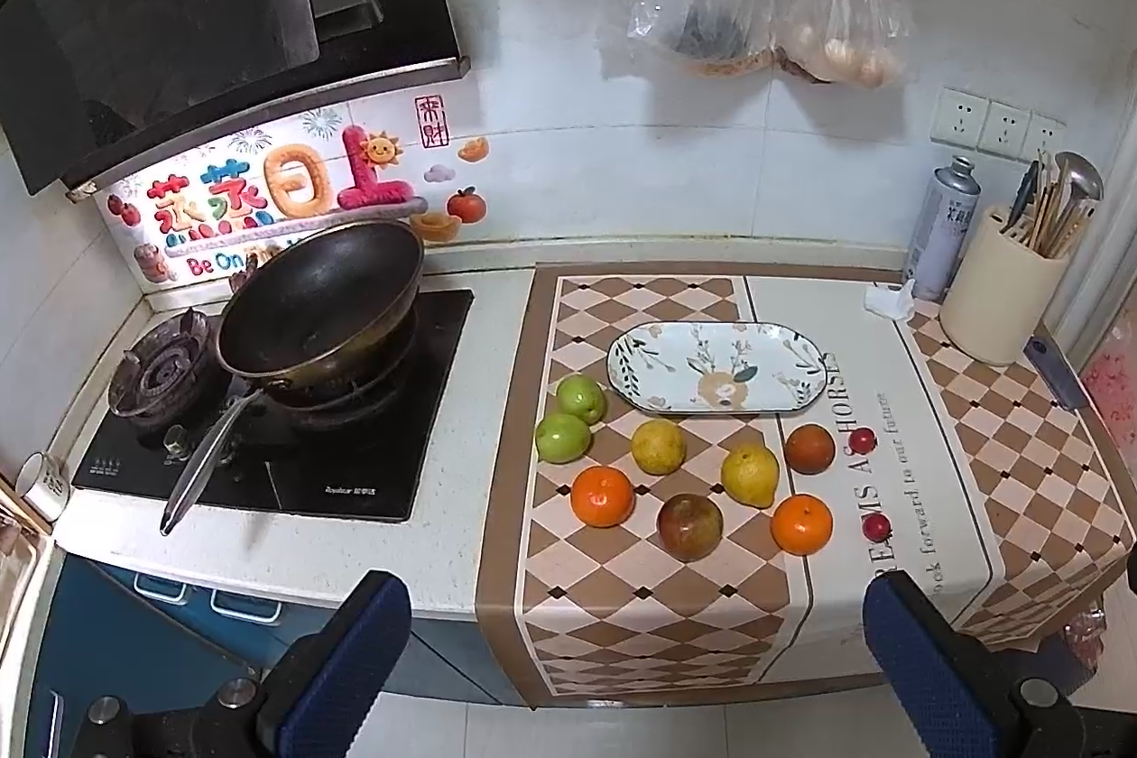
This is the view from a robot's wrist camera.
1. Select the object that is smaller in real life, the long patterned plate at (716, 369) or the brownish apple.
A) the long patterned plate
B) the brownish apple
B
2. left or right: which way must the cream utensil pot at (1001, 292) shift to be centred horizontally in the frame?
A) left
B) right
A
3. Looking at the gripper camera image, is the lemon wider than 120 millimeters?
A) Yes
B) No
B
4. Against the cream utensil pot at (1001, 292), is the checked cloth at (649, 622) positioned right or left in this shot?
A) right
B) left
B
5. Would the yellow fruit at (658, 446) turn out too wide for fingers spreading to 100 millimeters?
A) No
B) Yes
A
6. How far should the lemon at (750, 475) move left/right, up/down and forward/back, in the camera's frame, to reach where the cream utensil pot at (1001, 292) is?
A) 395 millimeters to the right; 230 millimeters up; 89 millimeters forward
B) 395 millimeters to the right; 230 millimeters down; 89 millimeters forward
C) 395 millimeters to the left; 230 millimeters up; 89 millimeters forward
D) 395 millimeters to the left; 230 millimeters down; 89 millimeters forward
A
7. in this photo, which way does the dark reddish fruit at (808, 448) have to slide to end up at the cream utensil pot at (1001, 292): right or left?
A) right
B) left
A
